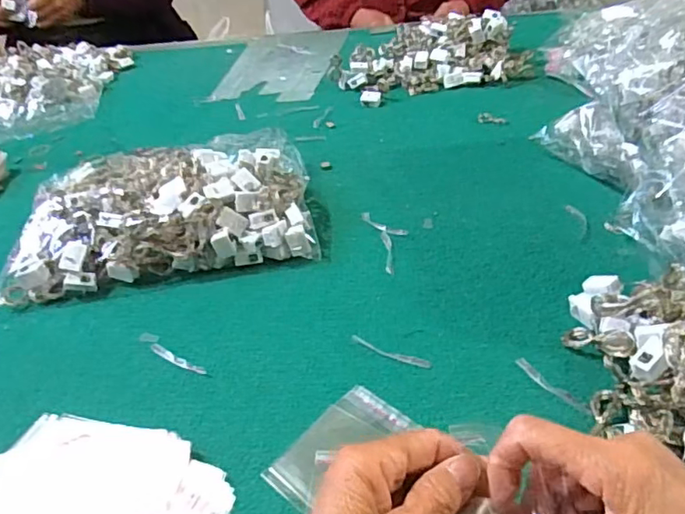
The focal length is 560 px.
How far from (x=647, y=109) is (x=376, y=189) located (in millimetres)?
288

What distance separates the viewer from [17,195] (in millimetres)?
716

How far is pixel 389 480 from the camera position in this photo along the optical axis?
10.10 inches

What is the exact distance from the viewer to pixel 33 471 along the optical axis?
14.79 inches

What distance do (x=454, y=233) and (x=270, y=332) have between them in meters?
0.208

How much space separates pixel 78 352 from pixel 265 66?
664mm

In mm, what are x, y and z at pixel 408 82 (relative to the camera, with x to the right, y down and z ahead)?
(99, -260, 839)

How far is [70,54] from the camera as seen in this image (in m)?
1.090

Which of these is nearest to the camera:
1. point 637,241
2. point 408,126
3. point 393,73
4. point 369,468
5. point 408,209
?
point 369,468

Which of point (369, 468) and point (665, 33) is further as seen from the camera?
point (665, 33)

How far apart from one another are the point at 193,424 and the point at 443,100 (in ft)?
1.891

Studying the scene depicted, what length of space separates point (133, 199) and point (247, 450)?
0.281 meters

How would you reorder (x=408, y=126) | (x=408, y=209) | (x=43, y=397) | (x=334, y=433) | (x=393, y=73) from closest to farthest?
(x=334, y=433) < (x=43, y=397) < (x=408, y=209) < (x=408, y=126) < (x=393, y=73)

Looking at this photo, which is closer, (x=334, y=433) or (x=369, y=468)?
(x=369, y=468)

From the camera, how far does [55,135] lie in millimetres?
833

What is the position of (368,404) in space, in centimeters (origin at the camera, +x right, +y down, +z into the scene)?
(1.9, 10.6, 40.3)

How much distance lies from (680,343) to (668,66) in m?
0.216

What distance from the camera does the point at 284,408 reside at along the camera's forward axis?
412mm

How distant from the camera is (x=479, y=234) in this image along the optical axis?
1.799 feet

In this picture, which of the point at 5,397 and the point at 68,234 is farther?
the point at 68,234

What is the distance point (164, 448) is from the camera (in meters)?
0.382

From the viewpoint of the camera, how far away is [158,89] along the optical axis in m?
0.936

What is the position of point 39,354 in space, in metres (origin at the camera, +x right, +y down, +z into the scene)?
(-0.258, 0.083, 0.480)
